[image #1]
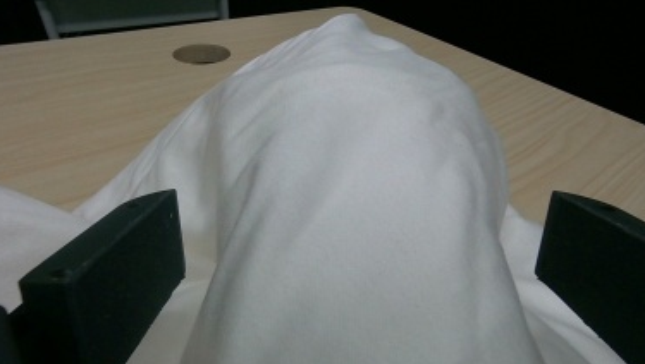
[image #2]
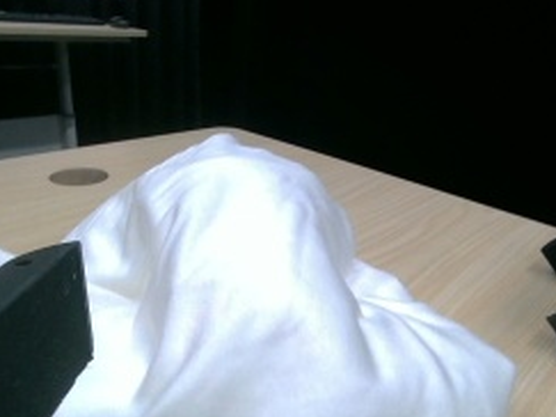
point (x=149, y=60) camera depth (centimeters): 255
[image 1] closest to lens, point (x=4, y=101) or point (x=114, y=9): point (x=4, y=101)
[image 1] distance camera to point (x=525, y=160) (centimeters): 24
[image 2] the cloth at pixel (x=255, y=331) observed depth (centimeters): 15
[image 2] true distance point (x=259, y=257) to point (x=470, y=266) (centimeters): 22
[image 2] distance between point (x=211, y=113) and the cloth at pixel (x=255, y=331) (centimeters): 166
